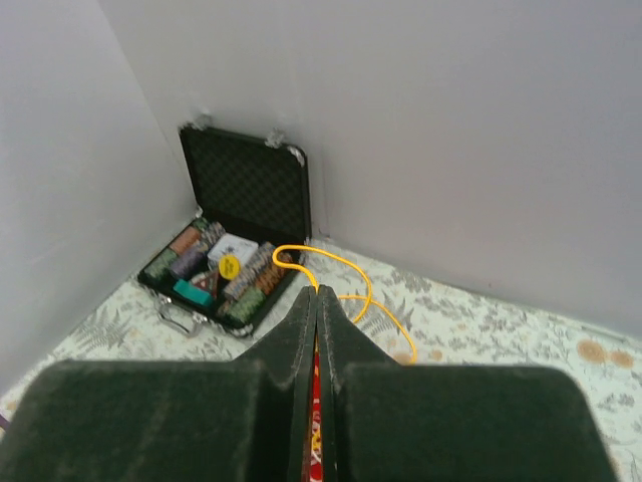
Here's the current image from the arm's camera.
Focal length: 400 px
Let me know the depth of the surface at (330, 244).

0.838 meters

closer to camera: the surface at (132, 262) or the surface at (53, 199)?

the surface at (53, 199)

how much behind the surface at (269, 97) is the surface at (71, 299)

0.148 meters

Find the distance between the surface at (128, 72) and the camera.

0.776 meters

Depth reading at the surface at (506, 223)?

0.592 meters

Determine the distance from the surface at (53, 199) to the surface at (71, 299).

0.219 meters

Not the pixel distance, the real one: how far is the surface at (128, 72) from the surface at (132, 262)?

0.413 meters

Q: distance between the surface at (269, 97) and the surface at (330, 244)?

0.321 meters

